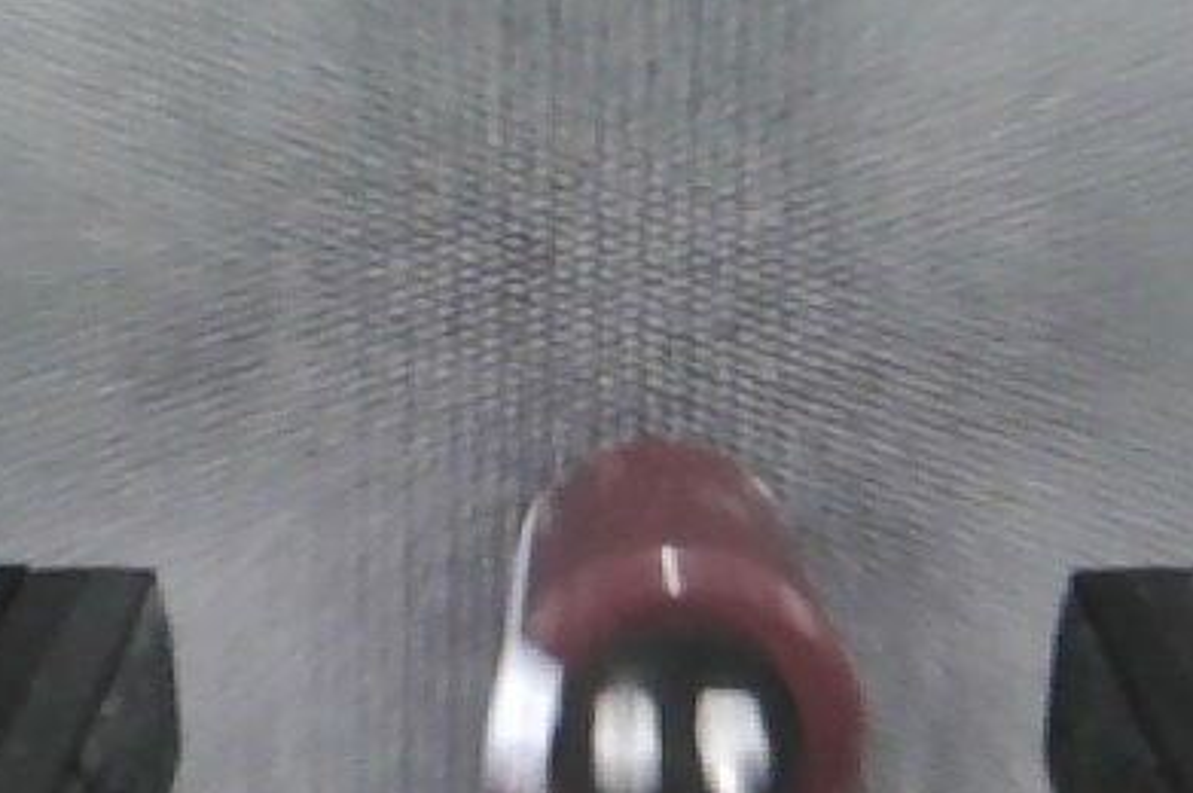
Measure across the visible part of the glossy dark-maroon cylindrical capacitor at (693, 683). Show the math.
Actual size ≈ 3.1 cm
Opposite edges: (493, 780), (826, 620)
Apparent size = sqrt((826 - 493)^2 + (780 - 620)^2) = 369 px
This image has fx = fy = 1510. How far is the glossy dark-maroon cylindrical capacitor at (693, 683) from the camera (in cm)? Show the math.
Distance from the camera = focal length * actual size / apparent size = 1510 * 3.1 / 369 = 12.7 cm
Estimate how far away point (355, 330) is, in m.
0.162
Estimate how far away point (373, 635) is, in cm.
16.4
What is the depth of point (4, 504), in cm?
16.2
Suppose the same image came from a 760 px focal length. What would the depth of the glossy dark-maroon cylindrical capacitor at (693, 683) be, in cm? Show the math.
Distance from the camera = focal length * actual size / apparent size = 760 * 3.1 / 369 = 6.4 cm
